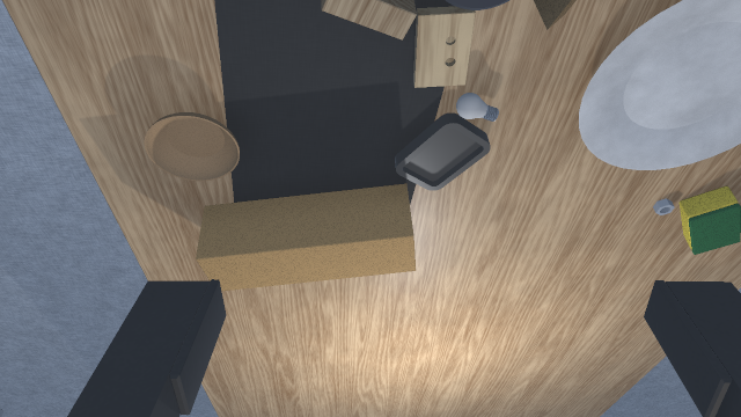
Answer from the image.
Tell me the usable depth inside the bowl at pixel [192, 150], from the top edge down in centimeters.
1.9

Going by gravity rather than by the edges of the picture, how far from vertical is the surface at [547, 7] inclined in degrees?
0

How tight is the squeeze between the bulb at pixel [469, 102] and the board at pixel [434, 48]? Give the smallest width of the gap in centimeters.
1.3

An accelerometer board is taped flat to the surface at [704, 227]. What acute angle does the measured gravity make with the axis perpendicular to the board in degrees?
0

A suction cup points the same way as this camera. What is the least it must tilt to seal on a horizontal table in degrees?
51

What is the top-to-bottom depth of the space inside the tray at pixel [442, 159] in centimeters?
0.8

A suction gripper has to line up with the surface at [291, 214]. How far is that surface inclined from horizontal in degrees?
90

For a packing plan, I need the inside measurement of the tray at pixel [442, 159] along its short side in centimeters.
5.2

